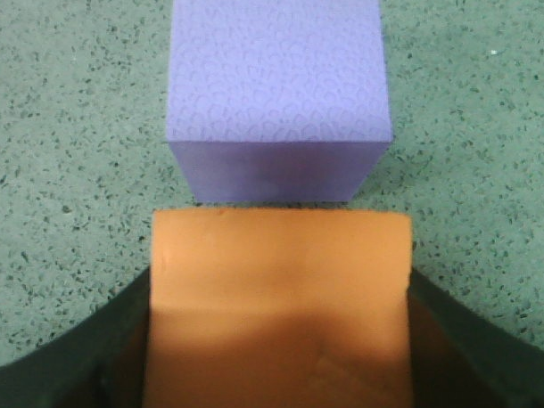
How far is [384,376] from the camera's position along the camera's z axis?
0.09 metres

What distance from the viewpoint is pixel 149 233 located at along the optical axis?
16.7 centimetres

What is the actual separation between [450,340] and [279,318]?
0.110ft

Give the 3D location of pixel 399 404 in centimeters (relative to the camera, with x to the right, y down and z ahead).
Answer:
(2.7, 4.2, 9.4)

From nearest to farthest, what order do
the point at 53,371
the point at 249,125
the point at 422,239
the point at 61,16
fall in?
the point at 53,371 → the point at 249,125 → the point at 422,239 → the point at 61,16

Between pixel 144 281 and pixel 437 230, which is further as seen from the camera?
pixel 437 230

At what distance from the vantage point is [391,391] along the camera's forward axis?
0.09 meters

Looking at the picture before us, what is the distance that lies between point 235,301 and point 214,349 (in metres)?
0.01

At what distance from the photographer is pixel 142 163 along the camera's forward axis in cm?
17.4

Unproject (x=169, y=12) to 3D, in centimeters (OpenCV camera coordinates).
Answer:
(-4.6, -8.6, 19.4)

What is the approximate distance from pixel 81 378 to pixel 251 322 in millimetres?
35

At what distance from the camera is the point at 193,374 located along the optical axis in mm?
91

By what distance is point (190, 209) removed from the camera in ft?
0.32

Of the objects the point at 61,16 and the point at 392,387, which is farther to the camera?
the point at 61,16

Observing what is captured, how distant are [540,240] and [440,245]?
0.129 ft

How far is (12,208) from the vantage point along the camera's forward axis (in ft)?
0.55

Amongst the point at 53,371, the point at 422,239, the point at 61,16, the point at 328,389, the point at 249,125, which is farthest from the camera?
the point at 61,16

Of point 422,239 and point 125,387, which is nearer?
point 125,387

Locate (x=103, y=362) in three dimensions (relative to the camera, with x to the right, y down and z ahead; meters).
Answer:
(-0.027, 0.026, 0.073)

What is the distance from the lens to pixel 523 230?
170mm

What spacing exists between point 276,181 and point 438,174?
2.84 inches

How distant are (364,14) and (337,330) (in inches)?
3.49

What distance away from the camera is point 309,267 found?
95 mm
